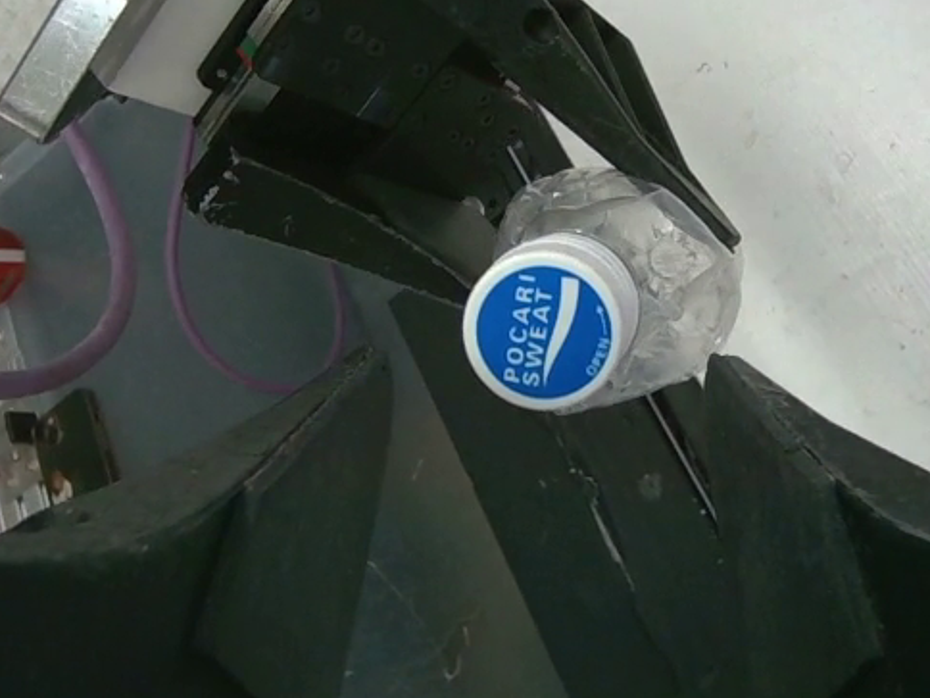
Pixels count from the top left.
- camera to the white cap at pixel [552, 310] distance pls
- Its depth is about 15 centimetres.
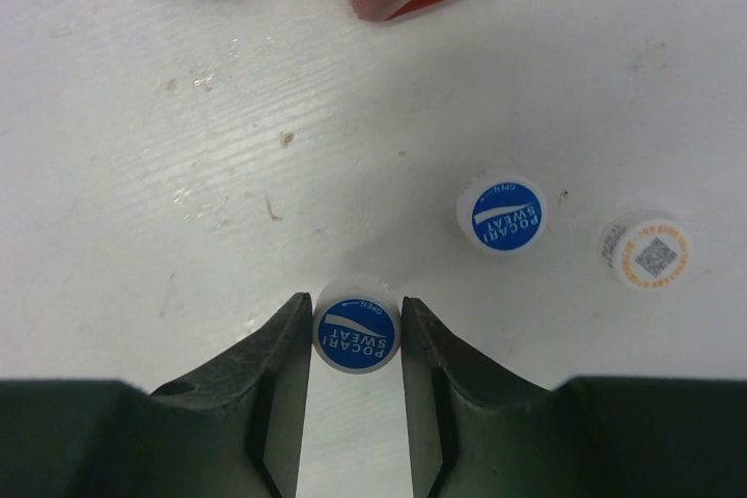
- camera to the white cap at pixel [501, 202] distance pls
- Its depth is about 16 centimetres.
